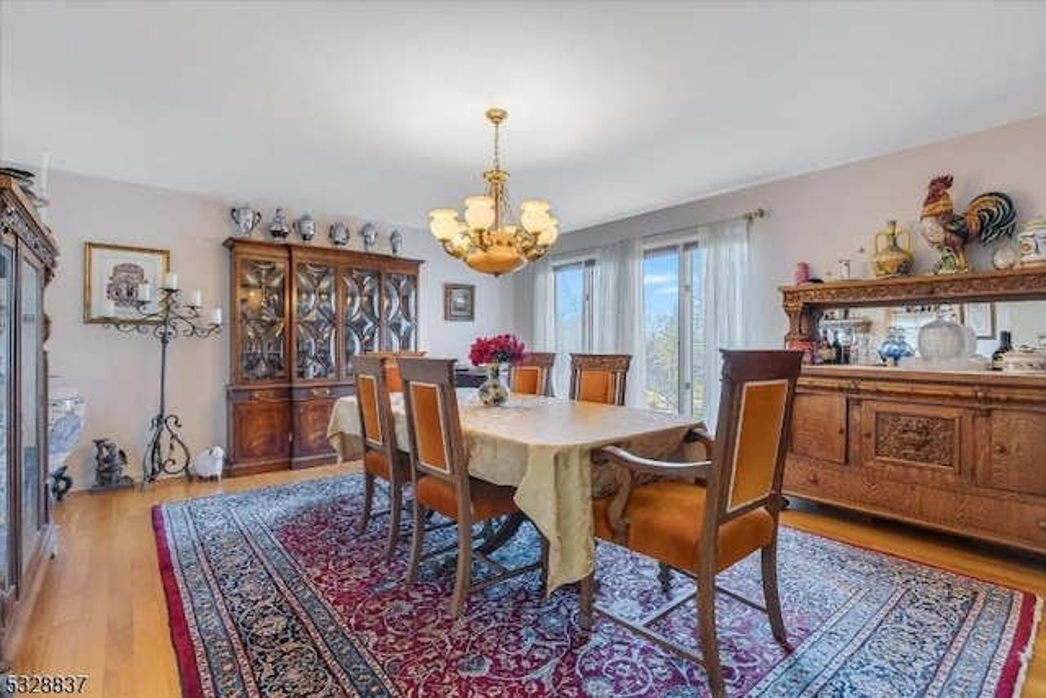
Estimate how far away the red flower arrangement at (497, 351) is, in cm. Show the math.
Opposite edges: (469, 350), (525, 348)
True size ≈ 31.5 cm
Size in pixels = √((525 - 469)² + (350 - 348)²) = 56 px
Focal length ≈ 510 px
Distance = focal length × true size / size in pixels = 510 × 31.5 / 56 = 286.9 cm
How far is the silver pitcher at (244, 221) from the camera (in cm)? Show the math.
Opposite edges: (230, 216), (262, 216)
True size ≈ 27.6 cm
Size in pixels = 262 - 230 = 32 px
Distance = focal length × true size / size in pixels = 510 × 27.6 / 32 = 439.9 cm
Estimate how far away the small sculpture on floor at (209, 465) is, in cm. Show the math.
Opposite edges: (191, 463), (224, 463)
True size ≈ 27.5 cm
Size in pixels = 224 - 191 = 33 px
Distance = focal length × true size / size in pixels = 510 × 27.5 / 33 = 425.0 cm
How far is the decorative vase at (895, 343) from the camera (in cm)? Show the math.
Opposite edges: (894, 326), (894, 365)
True size ≈ 25.5 cm
Size in pixels = 365 - 326 = 39 px
Distance = focal length × true size / size in pixels = 510 × 25.5 / 39 = 333.5 cm
